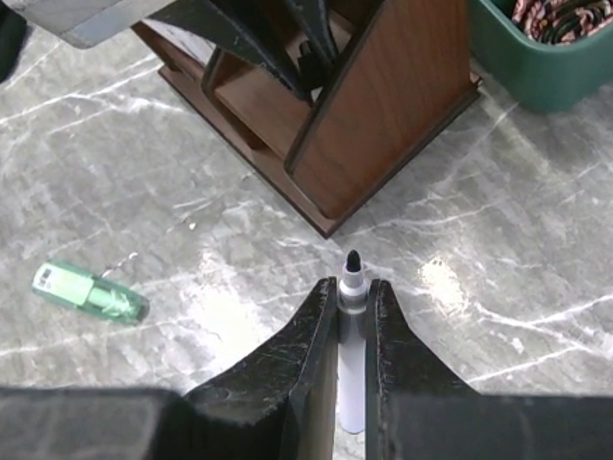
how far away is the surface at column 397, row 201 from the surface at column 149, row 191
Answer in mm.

185 mm

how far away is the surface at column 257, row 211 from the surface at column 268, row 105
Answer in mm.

100 mm

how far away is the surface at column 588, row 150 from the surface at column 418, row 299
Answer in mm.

142 mm

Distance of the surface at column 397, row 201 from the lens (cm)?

35.6 cm

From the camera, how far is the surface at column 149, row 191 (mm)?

421 mm

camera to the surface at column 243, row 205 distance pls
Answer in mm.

392 mm

